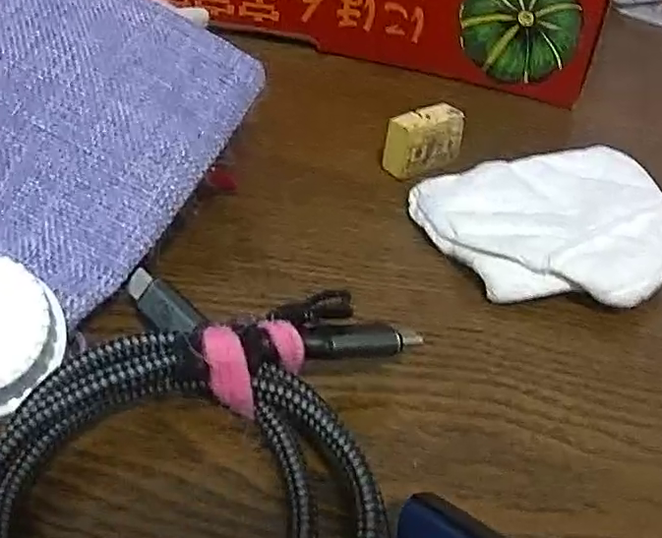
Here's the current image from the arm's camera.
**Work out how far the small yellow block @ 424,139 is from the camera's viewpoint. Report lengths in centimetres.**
26.3 centimetres.

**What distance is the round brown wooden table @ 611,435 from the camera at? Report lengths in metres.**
0.191 metres.

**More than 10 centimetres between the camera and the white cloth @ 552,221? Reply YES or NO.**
YES.

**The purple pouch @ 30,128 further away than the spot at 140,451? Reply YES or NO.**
YES.

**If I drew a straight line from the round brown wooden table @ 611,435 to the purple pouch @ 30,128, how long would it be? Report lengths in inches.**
7.1 inches.

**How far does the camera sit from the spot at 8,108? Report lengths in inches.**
7.3 inches.

